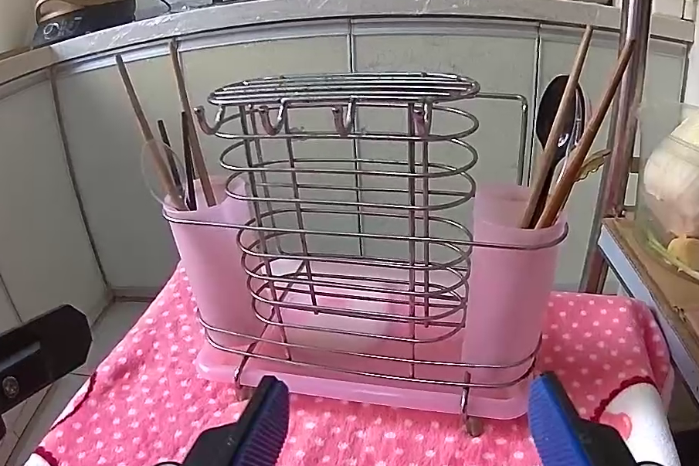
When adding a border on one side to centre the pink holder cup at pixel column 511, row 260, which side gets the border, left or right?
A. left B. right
B
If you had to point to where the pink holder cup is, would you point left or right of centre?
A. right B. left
A
